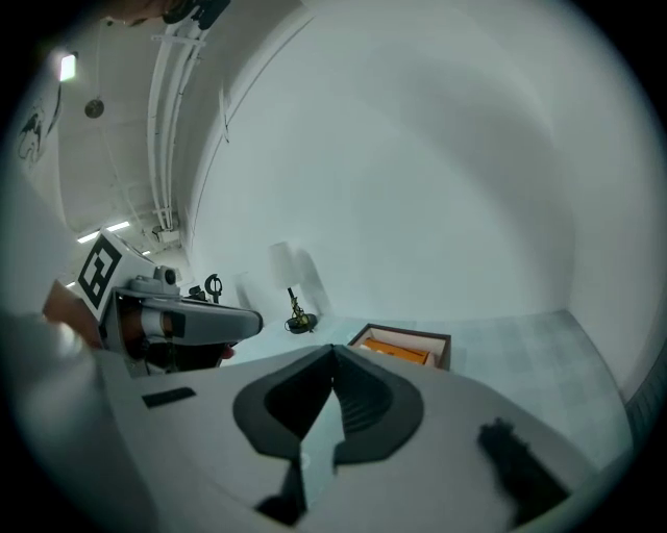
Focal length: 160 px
[INFO] Distance (the spot at pixel (203,229), the box at (402,343)): 2357 mm
[INFO] the spot at pixel (464,160) compared to the spot at pixel (203,229), nearer: the spot at pixel (464,160)
[INFO] depth order the box at (402,343) vs the spot at pixel (318,200) - farther: the spot at pixel (318,200)
[INFO] the spot at pixel (410,169) observed depth: 350 mm
[INFO] the spot at pixel (445,296) depth from viewpoint: 393 mm
[INFO] the spot at pixel (237,230) z distance from camera: 1021 mm
[INFO] the spot at pixel (340,206) range from camera: 506 mm
